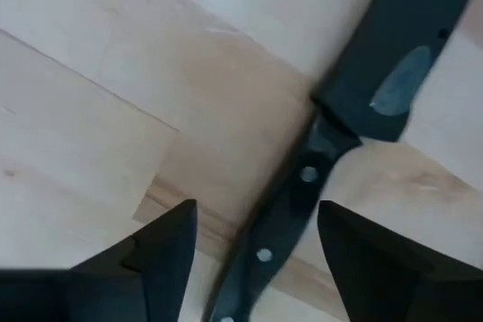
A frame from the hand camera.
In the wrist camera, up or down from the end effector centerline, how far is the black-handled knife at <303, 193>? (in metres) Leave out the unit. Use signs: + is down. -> -0.004
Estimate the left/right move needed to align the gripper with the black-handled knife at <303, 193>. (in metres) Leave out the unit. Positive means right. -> 0.018
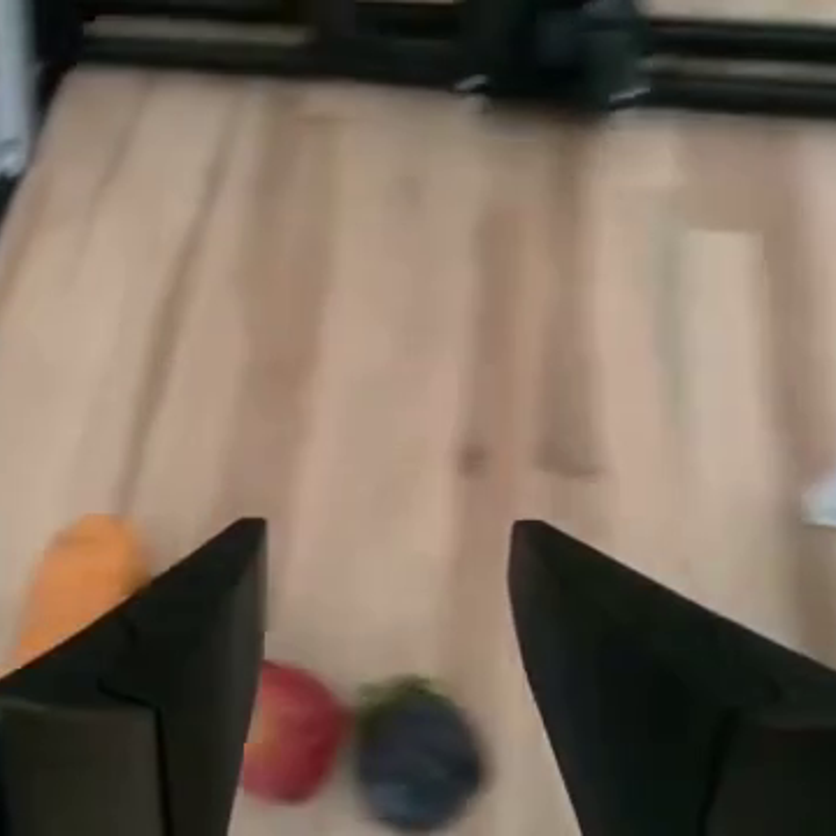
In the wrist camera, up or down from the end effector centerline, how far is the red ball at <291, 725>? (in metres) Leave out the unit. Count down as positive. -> 0.184
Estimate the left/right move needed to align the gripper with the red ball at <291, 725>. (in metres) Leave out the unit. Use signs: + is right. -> -0.024
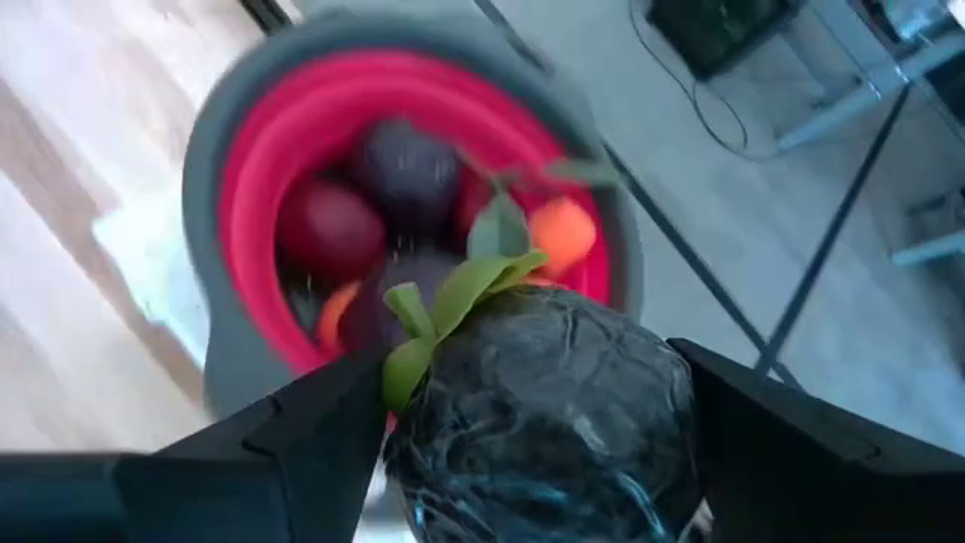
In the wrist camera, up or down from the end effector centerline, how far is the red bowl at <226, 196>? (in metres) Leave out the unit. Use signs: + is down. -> -0.019
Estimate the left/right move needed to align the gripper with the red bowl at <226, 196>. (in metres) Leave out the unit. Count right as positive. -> -0.106
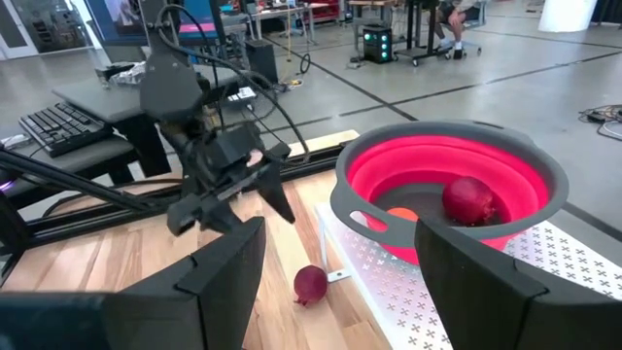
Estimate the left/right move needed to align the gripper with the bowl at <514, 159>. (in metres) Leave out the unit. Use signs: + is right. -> 0.202
